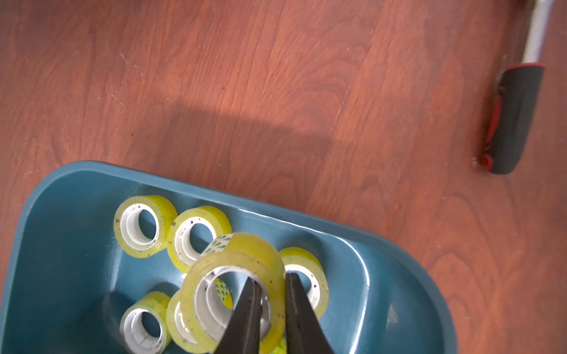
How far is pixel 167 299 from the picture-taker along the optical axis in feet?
0.57

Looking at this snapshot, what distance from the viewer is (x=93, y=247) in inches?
6.51

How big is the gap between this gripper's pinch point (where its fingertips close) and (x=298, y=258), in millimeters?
50

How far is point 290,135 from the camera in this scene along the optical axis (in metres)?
0.17

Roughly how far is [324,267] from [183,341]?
4.69 inches

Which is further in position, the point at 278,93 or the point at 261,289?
the point at 278,93

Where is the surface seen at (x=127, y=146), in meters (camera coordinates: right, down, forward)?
(-0.139, -0.025, 0.184)

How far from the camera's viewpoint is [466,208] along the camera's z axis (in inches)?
5.89

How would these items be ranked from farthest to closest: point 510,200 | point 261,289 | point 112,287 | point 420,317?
point 112,287 > point 510,200 > point 420,317 > point 261,289

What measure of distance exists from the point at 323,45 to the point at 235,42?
76 mm

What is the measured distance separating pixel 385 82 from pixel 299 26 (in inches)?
3.28

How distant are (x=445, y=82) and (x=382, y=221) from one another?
11.0 centimetres

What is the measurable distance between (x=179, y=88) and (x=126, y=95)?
0.174 ft

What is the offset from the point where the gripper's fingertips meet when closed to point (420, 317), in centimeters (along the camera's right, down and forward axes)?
(7.5, 1.9, 0.9)

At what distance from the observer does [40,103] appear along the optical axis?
0.20 m

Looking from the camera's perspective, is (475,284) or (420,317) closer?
(420,317)

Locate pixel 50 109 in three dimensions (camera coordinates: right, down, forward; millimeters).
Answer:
(-224, -61, 195)

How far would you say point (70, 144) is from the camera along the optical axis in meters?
0.19

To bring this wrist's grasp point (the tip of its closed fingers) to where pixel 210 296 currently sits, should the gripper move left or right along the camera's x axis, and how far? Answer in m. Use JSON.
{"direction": "left", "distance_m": 0.032}

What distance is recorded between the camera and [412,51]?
155 mm

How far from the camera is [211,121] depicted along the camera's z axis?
0.574 feet

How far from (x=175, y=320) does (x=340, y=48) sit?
243mm

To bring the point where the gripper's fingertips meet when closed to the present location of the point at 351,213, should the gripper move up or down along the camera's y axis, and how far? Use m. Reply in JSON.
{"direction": "up", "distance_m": 0.022}

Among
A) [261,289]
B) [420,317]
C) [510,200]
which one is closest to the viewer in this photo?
[261,289]

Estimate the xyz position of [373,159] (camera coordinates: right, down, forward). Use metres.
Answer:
(0.077, -0.012, 0.157)

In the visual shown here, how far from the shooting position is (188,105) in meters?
0.18

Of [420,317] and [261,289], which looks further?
[420,317]
